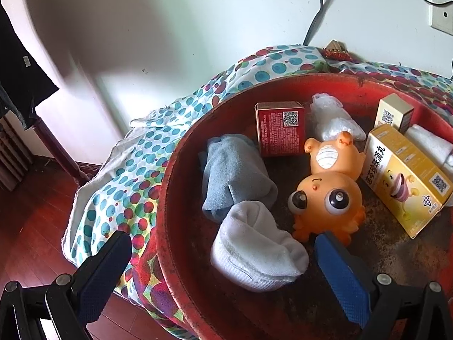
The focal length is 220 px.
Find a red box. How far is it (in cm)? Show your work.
Location: (280, 131)
Edges: (256, 130), (305, 126)
Span in the image = sqrt((305 - 256)^2 + (130 - 126)^2) = 49 px
Physical span ≈ 4.3 cm
Distance from the camera = focal length * physical span / span in the image = 220 * 4.3 / 49 = 19.3 cm
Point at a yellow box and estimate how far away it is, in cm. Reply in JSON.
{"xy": [404, 177], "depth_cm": 12.0}
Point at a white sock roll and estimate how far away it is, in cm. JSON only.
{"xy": [256, 248], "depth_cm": 10.8}
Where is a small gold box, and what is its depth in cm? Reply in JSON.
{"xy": [394, 114], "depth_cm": 14.6}
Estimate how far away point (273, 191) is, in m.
0.17
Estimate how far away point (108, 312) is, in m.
0.67
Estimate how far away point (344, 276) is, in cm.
7.2
